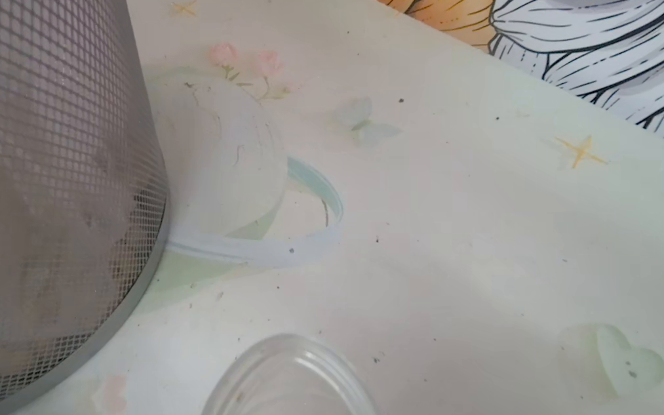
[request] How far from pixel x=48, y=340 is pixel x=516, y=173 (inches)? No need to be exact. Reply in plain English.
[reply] The 3D distance between pixel x=516, y=173 and pixel x=48, y=340 comes to 11 inches.
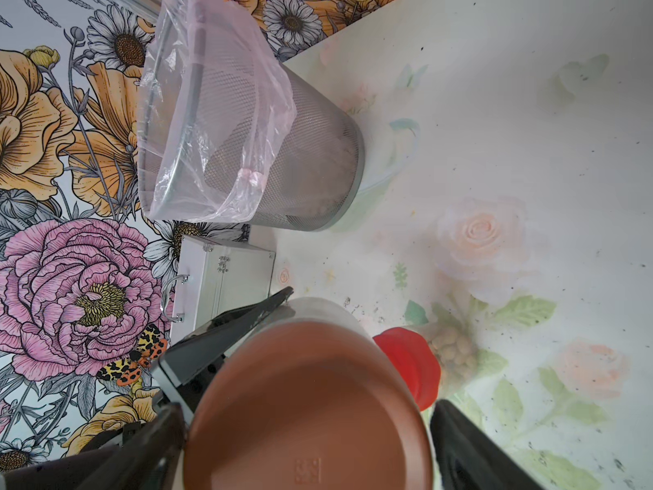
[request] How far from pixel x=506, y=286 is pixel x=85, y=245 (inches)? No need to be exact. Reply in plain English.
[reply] The 3D distance between pixel x=85, y=245 and pixel x=506, y=286 comes to 29 inches.
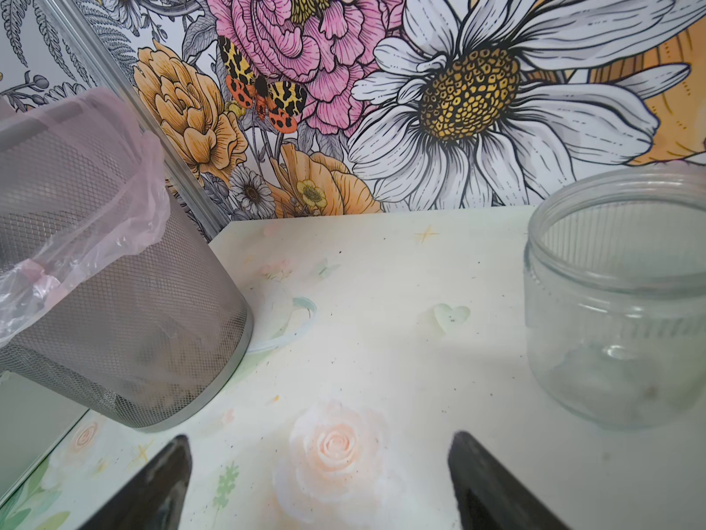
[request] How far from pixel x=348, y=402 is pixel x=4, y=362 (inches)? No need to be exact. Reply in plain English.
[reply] The 3D distance between pixel x=4, y=362 and pixel x=348, y=402 comes to 11 inches.
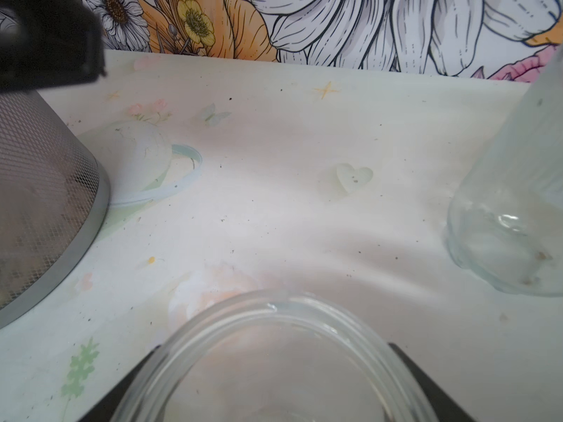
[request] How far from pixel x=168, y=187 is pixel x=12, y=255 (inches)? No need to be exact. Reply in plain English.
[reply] The 3D distance between pixel x=12, y=255 and pixel x=168, y=187 comes to 5 inches.
